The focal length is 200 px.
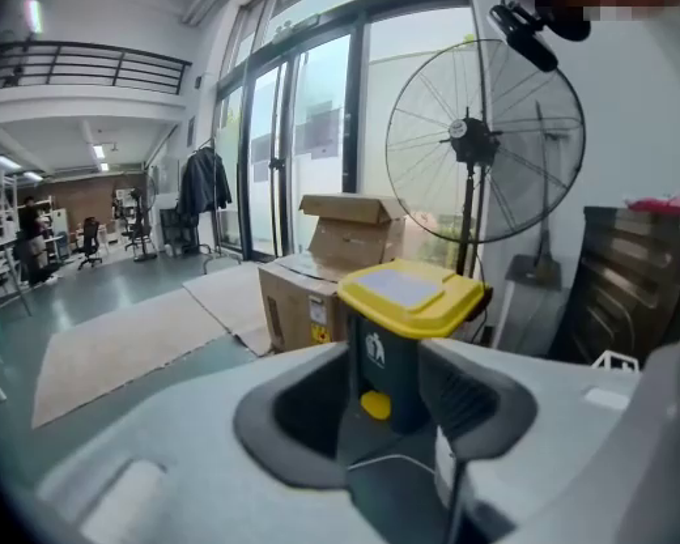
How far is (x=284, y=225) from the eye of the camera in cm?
197.9

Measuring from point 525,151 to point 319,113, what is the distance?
1611 millimetres

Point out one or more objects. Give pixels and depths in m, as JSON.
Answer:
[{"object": "standing fan", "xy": [483, 144], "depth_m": 0.486}, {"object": "bin", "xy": [400, 300], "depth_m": 0.462}]

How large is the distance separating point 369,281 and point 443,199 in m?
0.721

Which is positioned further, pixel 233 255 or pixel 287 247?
pixel 233 255

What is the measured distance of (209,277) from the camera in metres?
1.997

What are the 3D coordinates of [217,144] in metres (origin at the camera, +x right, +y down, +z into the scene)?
(-1.958, -1.856, 2.497)

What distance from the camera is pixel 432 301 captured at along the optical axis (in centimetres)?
45.4

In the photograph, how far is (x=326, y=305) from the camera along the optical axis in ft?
2.293

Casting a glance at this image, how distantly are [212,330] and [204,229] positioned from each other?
2313mm

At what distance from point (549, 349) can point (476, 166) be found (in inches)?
35.00

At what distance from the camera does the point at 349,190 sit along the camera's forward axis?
1440mm

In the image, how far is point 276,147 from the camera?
5.870 feet

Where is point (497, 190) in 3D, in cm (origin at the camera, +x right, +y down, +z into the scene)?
(72.8, -37.3, 68.7)

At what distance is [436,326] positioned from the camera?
1.287 feet

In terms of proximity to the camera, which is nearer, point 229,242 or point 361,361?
point 361,361

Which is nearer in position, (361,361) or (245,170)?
(361,361)

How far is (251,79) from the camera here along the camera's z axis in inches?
69.33
